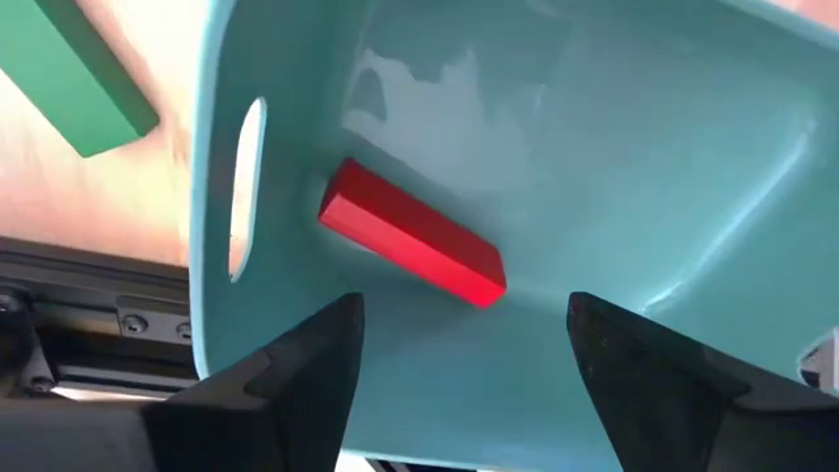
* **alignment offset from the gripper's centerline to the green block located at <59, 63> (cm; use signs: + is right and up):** -12, 6
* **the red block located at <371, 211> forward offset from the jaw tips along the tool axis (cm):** 4
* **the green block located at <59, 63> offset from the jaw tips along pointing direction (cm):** 4
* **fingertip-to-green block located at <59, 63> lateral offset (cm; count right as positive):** -12
